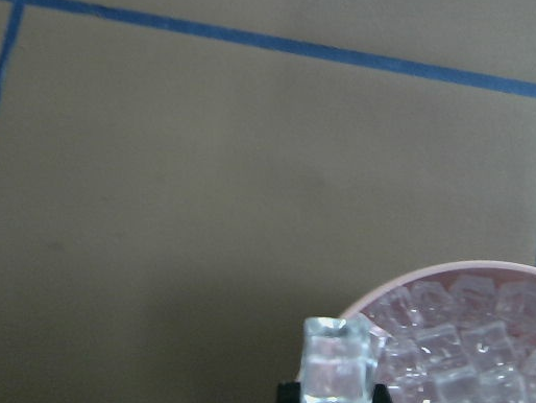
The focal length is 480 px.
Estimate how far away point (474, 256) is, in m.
0.329
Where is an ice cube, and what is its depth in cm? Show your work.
Position in the image: (337, 369)
Edges: (301, 360), (374, 360)
Span in pixels = 374 − 301 = 73 px
Real span ≈ 2.5 cm
Depth = focal length × real span / span in pixels = 480 × 2.5 / 73 = 16.4 cm
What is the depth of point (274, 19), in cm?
35.2
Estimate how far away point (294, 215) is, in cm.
33.8
